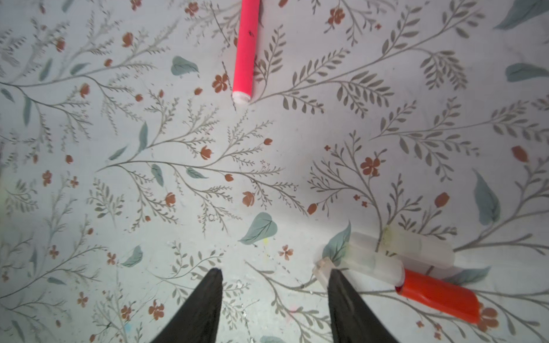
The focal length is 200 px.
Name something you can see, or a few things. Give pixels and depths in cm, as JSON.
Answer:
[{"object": "pink pen", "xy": [245, 48], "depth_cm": 15.8}, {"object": "red cap", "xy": [437, 297], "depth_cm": 11.6}, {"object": "pen caps", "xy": [373, 261], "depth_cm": 13.1}]

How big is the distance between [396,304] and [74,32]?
410 mm

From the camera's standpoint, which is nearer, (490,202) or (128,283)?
(490,202)

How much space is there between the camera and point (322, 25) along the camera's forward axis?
15.6 cm

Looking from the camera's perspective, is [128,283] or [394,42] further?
[128,283]

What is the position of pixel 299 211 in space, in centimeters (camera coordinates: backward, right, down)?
(-15.3, 2.0, 2.9)

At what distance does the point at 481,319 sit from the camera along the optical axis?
0.399 ft

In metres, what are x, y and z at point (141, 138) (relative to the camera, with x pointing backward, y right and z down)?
(-0.197, -0.133, -0.031)

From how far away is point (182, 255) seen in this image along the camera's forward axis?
178 mm

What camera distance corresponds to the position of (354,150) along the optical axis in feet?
0.477

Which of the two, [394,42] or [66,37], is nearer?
[394,42]

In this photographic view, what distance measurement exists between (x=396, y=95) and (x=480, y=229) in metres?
0.097

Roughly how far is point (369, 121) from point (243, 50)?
0.366 ft

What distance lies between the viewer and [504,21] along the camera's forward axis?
0.412 ft

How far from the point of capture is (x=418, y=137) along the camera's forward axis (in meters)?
0.135

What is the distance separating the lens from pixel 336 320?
83 mm

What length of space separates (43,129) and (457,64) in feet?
1.357

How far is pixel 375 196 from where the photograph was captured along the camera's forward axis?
0.460 ft
